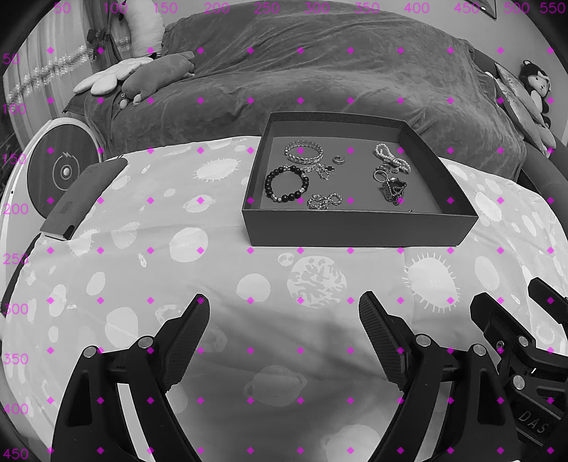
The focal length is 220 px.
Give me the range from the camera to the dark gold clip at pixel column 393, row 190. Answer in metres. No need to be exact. 0.24 meters.
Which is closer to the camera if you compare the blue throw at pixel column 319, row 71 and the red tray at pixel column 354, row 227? The red tray.
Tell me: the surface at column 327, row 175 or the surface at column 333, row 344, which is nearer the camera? The surface at column 333, row 344.
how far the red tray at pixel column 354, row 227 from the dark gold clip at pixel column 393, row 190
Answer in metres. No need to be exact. 0.10 meters.
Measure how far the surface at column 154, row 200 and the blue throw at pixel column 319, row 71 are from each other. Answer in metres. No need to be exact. 0.89 meters.
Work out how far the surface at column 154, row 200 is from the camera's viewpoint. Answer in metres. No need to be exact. 0.27 meters.
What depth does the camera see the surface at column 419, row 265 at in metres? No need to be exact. 0.19 meters.
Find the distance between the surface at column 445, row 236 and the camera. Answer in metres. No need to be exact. 0.19 meters.
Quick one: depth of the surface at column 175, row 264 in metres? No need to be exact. 0.20 meters.
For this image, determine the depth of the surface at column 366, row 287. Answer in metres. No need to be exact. 0.18 meters.
